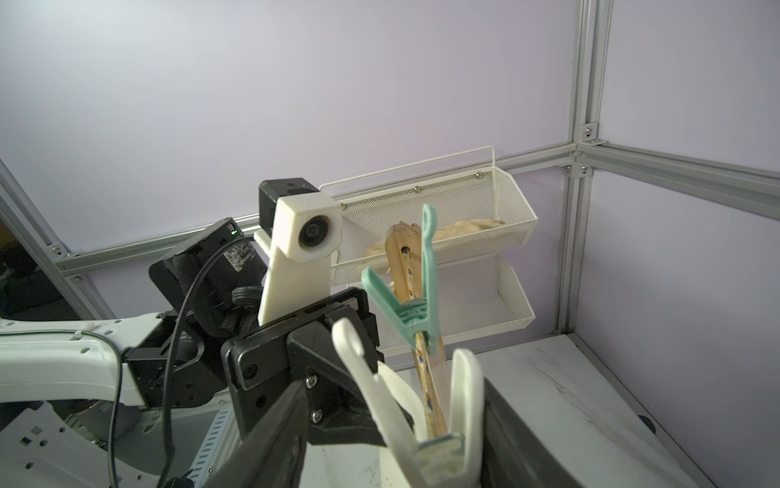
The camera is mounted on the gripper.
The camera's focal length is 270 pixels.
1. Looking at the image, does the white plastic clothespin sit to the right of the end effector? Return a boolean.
True
